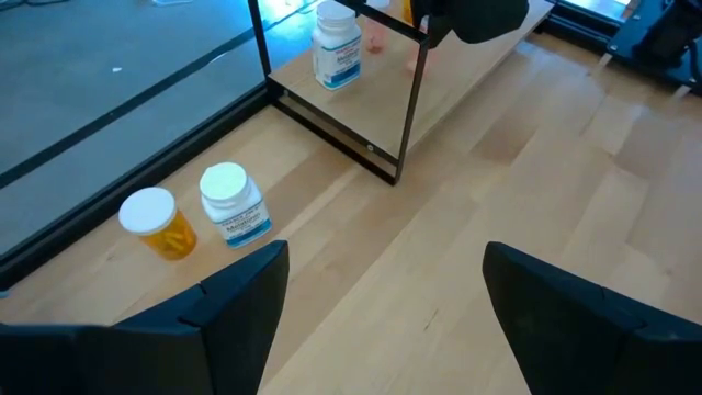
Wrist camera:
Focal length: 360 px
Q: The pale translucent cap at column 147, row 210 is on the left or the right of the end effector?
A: left
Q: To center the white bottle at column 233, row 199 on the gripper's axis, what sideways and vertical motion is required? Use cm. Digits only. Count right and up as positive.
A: (-11.1, -4.4)
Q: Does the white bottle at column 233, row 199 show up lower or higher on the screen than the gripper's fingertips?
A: higher
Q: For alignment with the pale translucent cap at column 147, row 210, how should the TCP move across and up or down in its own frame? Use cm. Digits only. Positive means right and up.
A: (-18.6, -5.4)
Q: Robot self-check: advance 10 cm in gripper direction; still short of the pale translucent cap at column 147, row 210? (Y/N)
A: Y
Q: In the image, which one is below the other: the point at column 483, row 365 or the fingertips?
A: the point at column 483, row 365
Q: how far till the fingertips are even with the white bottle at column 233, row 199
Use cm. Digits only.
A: 17.9
